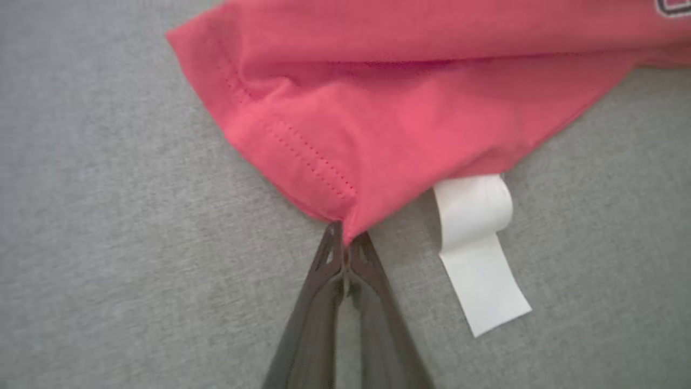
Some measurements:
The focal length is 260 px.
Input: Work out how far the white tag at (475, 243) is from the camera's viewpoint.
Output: 10.6cm
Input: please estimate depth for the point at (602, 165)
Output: 11.8cm
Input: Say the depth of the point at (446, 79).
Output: 11.1cm
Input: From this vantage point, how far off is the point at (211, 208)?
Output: 10.3cm
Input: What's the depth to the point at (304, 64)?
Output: 9.9cm
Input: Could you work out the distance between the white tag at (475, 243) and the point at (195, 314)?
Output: 11.0cm
